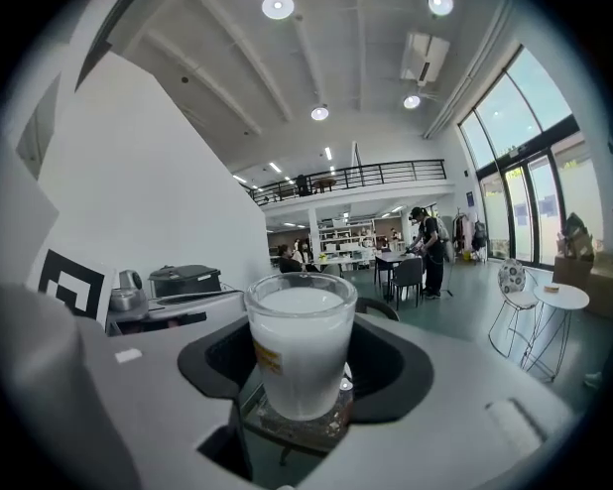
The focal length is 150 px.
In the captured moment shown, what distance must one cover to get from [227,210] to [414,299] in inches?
135.75

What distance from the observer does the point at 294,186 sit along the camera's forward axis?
549.5cm

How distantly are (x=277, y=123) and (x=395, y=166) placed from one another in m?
4.500

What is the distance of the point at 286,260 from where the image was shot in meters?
2.521

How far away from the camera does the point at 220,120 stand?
361.8 centimetres

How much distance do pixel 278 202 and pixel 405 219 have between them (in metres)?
5.719

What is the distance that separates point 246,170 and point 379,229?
6932 mm

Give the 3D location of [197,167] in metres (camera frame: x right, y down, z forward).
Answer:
(-1.529, -1.090, 1.677)

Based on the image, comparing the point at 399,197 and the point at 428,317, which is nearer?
the point at 428,317

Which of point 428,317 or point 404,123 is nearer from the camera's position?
point 428,317

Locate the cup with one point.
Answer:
(301, 345)

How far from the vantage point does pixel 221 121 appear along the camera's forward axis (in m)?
3.673

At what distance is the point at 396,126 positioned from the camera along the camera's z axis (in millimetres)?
4048

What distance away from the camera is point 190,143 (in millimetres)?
1519

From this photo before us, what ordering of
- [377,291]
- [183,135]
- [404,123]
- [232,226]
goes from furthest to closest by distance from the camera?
[404,123]
[377,291]
[232,226]
[183,135]

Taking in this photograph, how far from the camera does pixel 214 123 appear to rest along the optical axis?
11.990 feet

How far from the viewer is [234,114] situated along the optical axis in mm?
3560

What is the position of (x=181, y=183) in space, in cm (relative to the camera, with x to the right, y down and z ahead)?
(-152.9, -73.6, 141.9)
